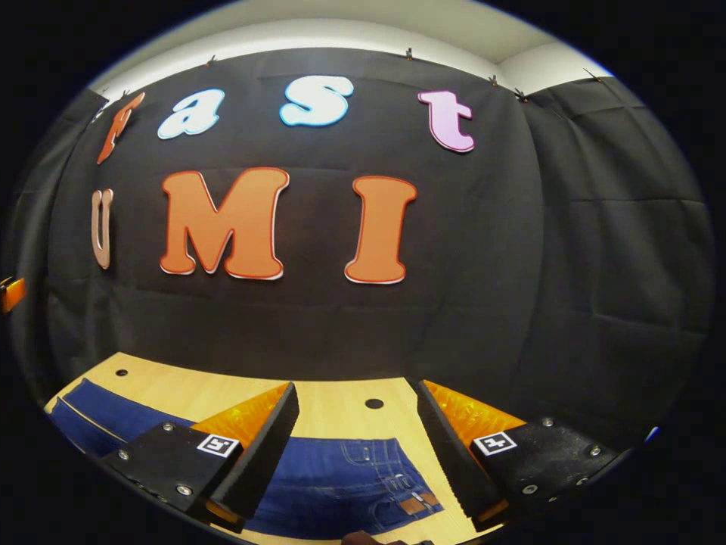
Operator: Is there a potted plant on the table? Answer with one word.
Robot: No
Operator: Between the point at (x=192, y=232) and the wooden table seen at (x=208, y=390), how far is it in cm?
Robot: 51.3 cm.
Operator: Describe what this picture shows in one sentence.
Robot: A fisheye view shows a two-fingered gripper over a pair of blue jeans on a wooden table, with a black curtain behind it bearing colourful letters that spell "Fast UMI".
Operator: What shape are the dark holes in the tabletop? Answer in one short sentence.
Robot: The dark holes in the tabletop are round.
